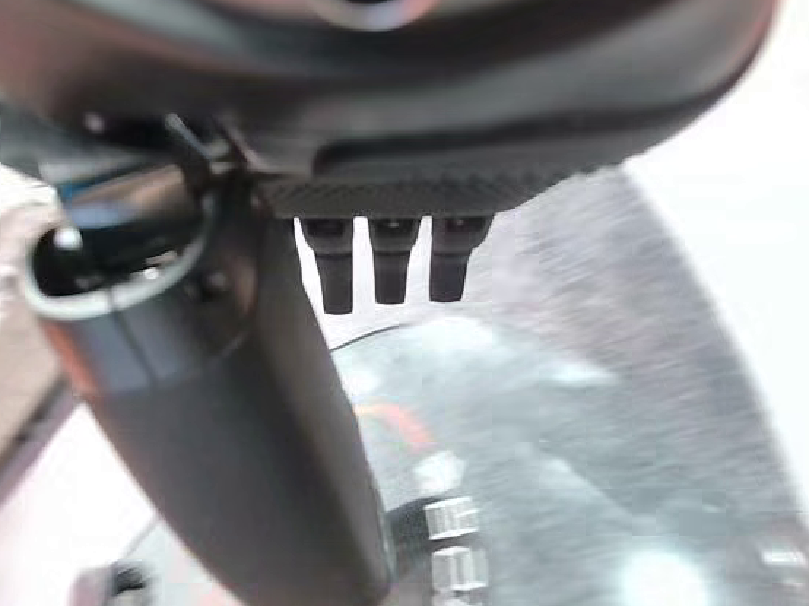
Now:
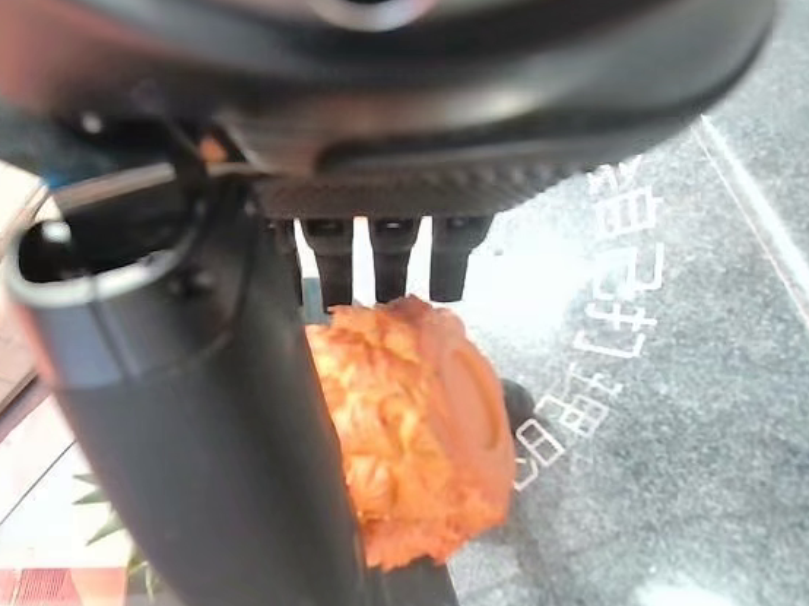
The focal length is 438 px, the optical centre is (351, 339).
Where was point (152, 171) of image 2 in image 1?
moved
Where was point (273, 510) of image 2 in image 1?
on the gripper
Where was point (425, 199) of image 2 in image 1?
on the gripper
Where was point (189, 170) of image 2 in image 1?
on the gripper
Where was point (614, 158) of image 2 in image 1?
on the gripper
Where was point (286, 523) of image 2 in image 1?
on the gripper
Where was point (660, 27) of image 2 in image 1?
on the gripper
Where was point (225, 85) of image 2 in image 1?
on the gripper
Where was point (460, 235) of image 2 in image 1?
on the gripper
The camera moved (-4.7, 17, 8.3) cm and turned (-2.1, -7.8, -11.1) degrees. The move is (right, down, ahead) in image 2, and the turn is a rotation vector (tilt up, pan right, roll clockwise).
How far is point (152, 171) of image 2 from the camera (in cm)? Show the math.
In image 1: it moved, so can't triangulate
Depth ≈ 5.2 cm
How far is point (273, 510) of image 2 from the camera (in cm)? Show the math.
In image 1: it moves with the camera, so can't triangulate
Depth ≈ 6.6 cm
